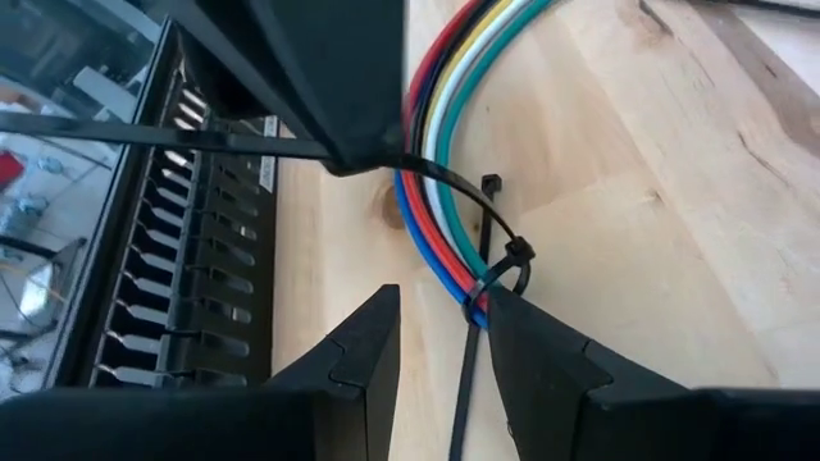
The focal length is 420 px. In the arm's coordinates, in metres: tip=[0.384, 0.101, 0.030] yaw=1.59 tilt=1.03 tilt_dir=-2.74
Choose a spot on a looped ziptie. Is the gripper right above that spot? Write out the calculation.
Looped ziptie: pixel (519, 256)
Spot straight below the gripper: (499, 341)
Error right in the image ≈ 0.013 m
Error up in the image ≈ 0.024 m
Image right, in the arm's axes = (cos(yaw), sin(yaw)) = (cos(1.59), sin(1.59)) = (-0.019, 1.000)
Image up, in the arm's axes = (-sin(yaw), cos(yaw)) = (-1.000, -0.019)
Move = error right × image right + error up × image up = 0.013 × (-0.019, 1.000) + 0.024 × (-1.000, -0.019) = (-0.024, 0.013) m
Target = tip + move = (0.384, 0.101) + (-0.024, 0.013) = (0.360, 0.114) m
Distance to move = √((-0.024)² + 0.013²) = 0.027 m
Lined up (within 0.02 m)? 0.027 ≥ 0.02, so no
